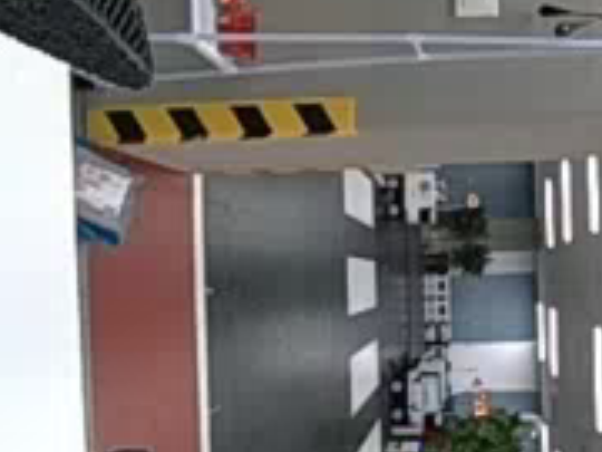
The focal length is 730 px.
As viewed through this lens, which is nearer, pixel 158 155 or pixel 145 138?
pixel 145 138

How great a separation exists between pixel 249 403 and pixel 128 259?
1460 millimetres

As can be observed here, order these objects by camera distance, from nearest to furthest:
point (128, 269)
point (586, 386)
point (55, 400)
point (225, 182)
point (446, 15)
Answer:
point (55, 400), point (446, 15), point (128, 269), point (225, 182), point (586, 386)

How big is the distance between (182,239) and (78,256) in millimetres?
803

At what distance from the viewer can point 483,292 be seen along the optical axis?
915.6 centimetres

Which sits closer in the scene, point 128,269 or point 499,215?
point 128,269

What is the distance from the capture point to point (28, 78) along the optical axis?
0.574 m

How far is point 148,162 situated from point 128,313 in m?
0.571

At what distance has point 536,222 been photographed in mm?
9007

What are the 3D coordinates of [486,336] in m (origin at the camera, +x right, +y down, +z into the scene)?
(2.408, 1.435, 9.131)

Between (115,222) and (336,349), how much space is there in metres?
4.152

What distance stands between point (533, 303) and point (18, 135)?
9.080 metres

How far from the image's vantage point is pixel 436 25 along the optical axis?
6.840 ft

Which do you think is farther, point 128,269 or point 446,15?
point 128,269

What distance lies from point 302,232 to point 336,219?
136.5cm

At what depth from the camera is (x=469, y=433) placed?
8.234 meters

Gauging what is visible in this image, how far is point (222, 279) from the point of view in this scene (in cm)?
350.0

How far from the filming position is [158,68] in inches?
87.95

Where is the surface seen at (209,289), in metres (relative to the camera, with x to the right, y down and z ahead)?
(-0.391, 0.286, 3.334)

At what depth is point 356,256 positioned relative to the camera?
7.211 metres

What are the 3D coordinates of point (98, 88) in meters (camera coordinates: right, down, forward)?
(-0.574, -0.397, 2.286)

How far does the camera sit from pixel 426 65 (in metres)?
2.079

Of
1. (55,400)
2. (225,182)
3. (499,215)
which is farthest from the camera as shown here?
(499,215)
